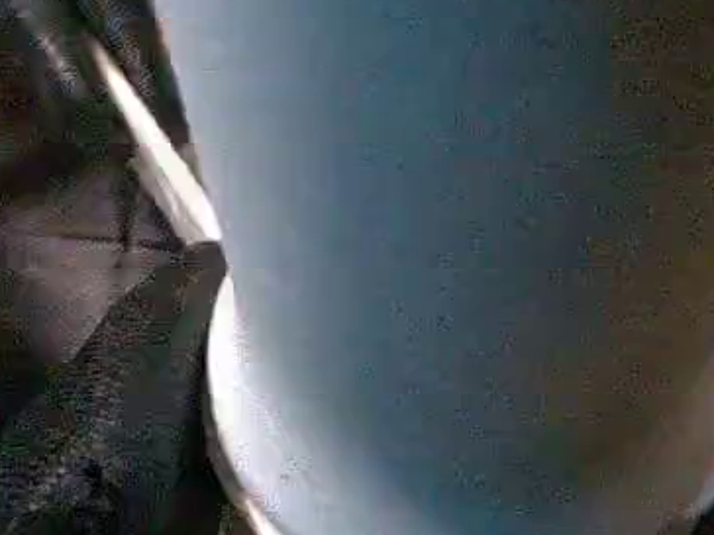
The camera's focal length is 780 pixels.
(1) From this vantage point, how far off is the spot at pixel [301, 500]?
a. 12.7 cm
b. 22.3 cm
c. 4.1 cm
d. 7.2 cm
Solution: d
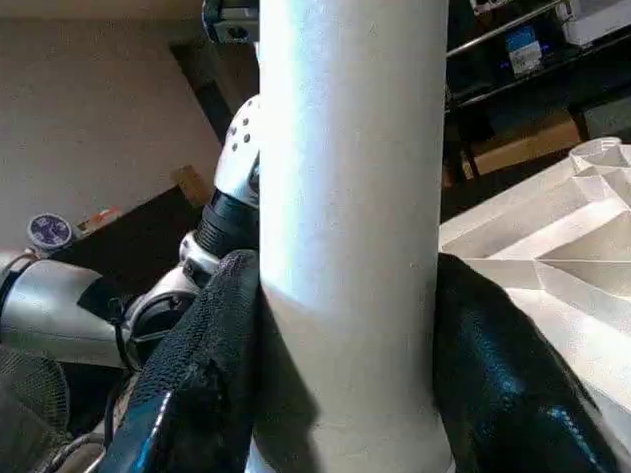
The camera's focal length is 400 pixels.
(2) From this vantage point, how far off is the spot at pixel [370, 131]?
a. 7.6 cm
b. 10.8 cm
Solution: a
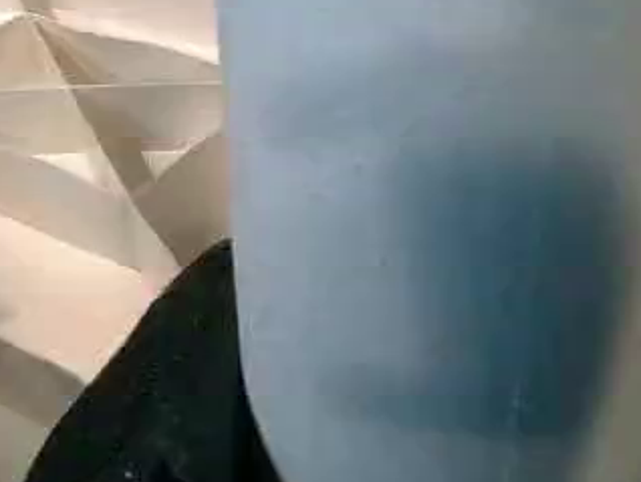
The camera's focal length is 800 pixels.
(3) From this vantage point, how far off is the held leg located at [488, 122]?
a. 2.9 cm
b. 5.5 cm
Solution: b
